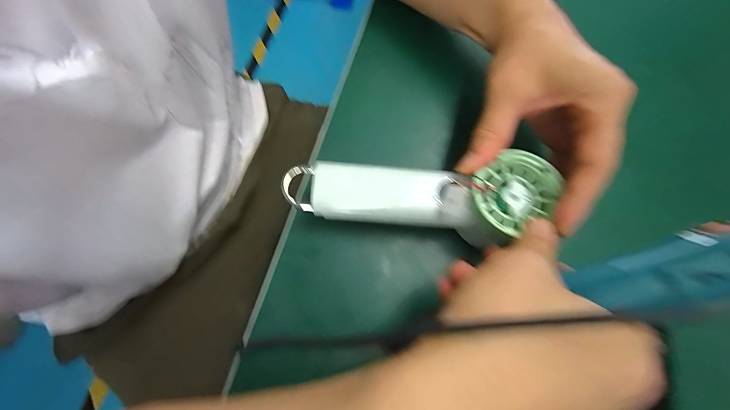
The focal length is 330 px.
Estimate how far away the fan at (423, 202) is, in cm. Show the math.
Edges: (291, 204), (565, 186)
Actual span ≈ 20.8 cm
Apparent span = √((565 − 291)² + (204 − 186)²) = 275 px
Depth = focal length × actual span / apparent span = 330 × 20.8 / 275 = 25.0 cm
